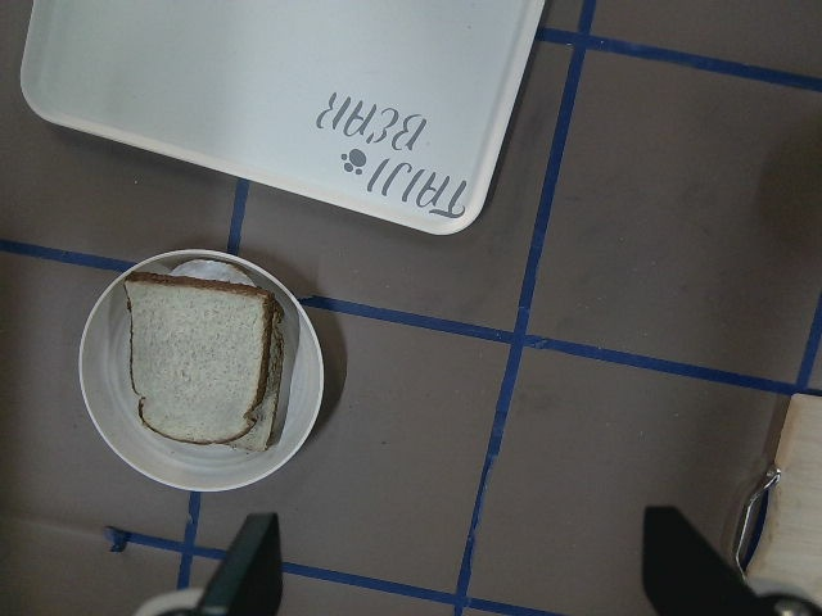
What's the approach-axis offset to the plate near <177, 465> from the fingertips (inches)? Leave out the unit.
13.4
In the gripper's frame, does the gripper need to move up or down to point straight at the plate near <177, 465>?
down
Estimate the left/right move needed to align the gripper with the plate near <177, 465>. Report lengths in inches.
left by 8.5
